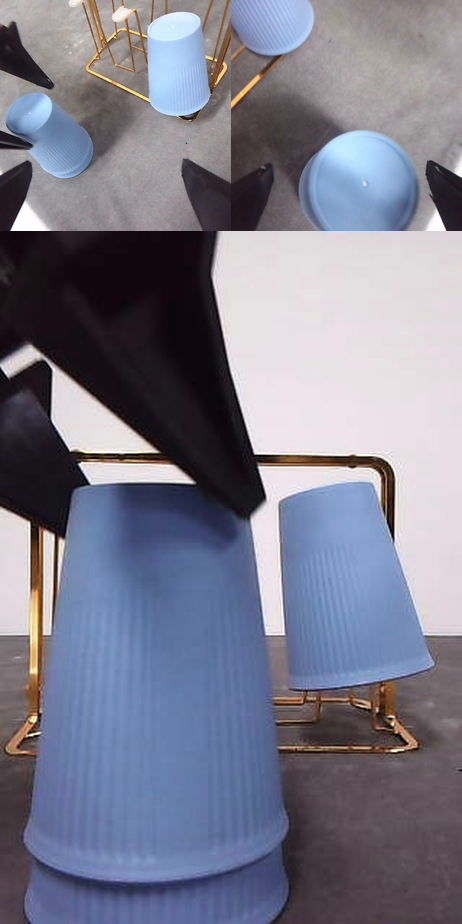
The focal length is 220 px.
What's the sideways correction so the jaws line up with the free prongs at (122, 13)?

Right: 1.8 centimetres

Along the gripper's forward direction, how far do the fingertips have left to the free prongs at (122, 13)?
(A) 18.8 centimetres
(B) 37.3 centimetres
(C) 148.0 centimetres
(D) 74.3 centimetres

A

Looking at this wrist-camera photo, should the end effector go up or down to be pointed right at the free prongs at (122, 13)?
(A) up
(B) down

A

